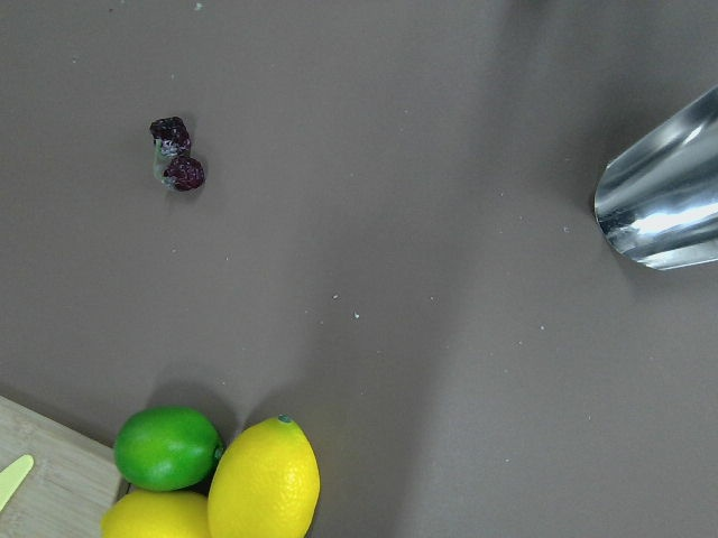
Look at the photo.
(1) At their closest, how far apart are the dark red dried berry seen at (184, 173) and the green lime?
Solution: approx. 15 cm
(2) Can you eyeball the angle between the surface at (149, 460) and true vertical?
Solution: approx. 83 deg
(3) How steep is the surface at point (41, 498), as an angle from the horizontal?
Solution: approx. 2 deg
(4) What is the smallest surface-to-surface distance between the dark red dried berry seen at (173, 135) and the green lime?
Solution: approx. 17 cm
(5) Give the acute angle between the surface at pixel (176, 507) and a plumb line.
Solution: approx. 23 deg
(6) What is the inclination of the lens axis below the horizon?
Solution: approx. 78 deg
